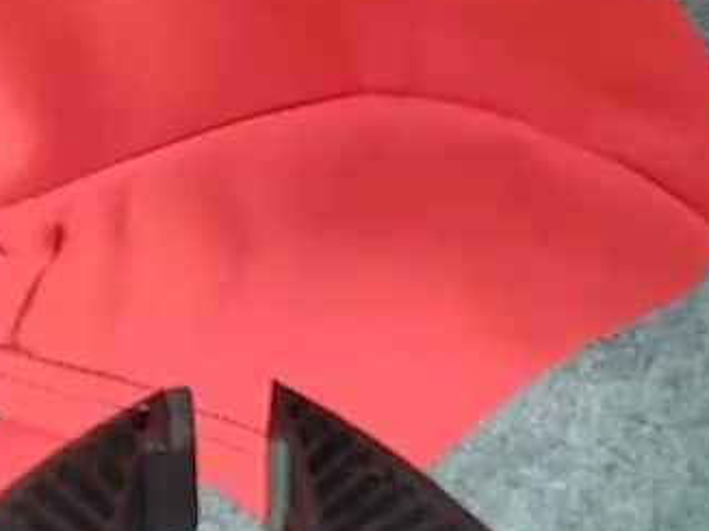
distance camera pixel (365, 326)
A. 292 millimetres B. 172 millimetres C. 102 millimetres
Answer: B
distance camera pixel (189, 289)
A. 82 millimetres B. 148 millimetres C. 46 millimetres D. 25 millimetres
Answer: B
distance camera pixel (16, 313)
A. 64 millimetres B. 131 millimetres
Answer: B
